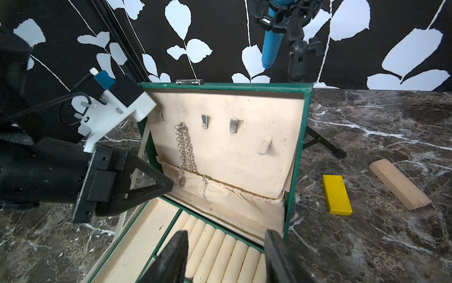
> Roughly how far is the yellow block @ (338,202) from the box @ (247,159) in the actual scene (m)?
0.175
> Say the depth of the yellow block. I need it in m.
0.245
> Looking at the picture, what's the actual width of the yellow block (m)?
0.033
